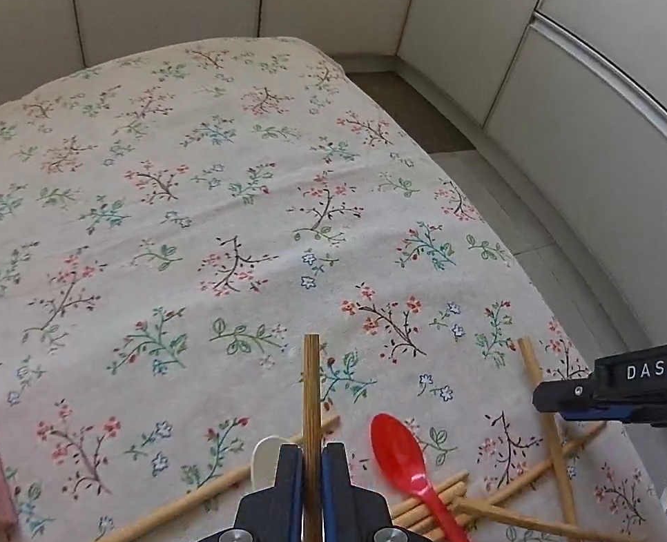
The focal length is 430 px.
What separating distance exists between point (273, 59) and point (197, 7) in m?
0.510

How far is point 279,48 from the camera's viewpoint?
19.24 inches

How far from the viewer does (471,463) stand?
8.84 inches

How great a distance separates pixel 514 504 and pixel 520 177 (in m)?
0.844

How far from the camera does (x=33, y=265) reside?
25.9cm

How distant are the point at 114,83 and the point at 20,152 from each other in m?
0.131

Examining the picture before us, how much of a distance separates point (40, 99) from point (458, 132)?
956 mm

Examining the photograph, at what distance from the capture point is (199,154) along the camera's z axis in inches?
13.81

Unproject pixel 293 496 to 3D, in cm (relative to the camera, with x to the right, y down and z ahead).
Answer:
(-0.9, 4.9, 8.3)

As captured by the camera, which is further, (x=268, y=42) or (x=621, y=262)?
(x=621, y=262)

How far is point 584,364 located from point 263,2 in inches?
37.82

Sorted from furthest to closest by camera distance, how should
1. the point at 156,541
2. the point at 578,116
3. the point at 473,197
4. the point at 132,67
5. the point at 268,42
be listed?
the point at 473,197 → the point at 578,116 → the point at 268,42 → the point at 132,67 → the point at 156,541

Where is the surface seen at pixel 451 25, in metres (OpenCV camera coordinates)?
(0.287, -0.615, 0.894)

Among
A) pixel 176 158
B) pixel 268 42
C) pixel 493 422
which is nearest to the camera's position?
pixel 493 422

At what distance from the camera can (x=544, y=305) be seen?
0.308 m

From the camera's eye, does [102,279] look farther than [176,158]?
No

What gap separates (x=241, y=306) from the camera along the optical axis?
0.261 metres

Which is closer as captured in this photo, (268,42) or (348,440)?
(348,440)

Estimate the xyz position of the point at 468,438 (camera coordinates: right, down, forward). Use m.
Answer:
(0.083, 0.098, 0.234)

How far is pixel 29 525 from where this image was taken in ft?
0.510

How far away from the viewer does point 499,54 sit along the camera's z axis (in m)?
0.804

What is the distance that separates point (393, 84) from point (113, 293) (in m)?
1.108

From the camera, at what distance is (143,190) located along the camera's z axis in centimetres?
31.7
